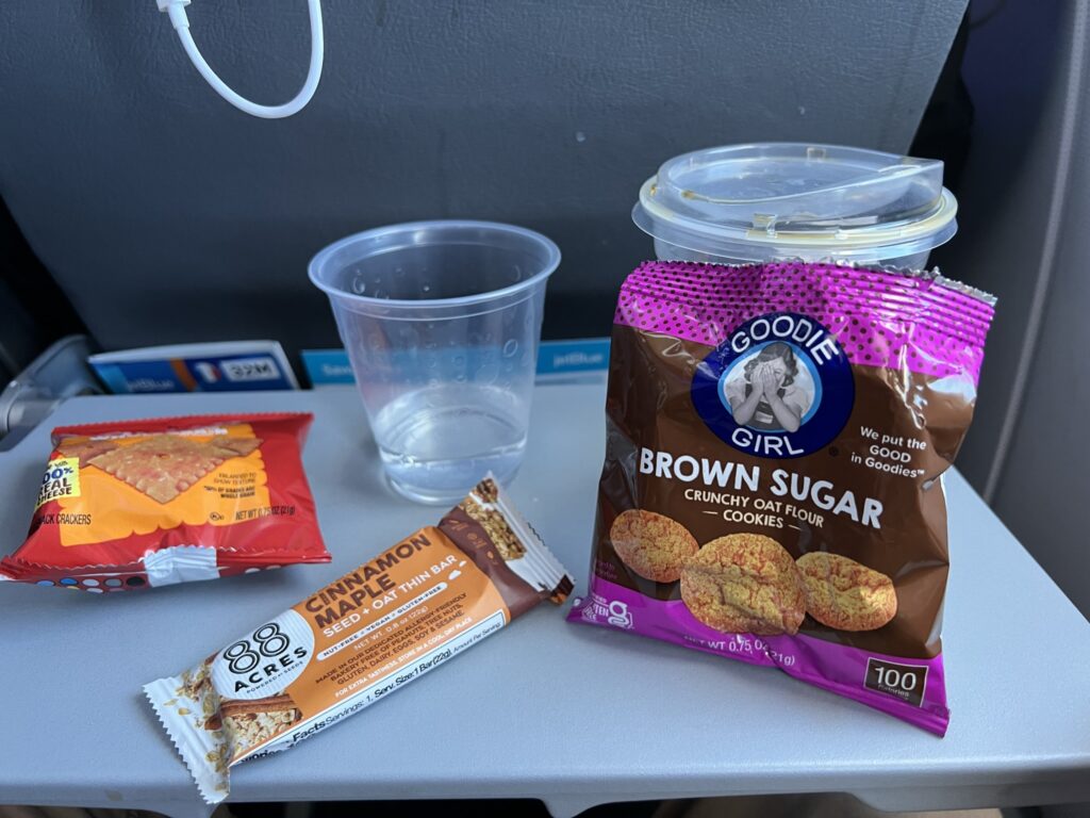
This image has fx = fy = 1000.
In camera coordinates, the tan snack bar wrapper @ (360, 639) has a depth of 30.2 cm.
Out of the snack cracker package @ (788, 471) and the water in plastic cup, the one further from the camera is the water in plastic cup.
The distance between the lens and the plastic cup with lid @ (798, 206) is 31.3 cm.
